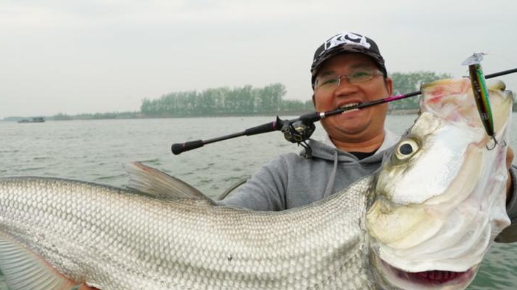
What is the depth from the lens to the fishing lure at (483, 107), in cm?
43.8
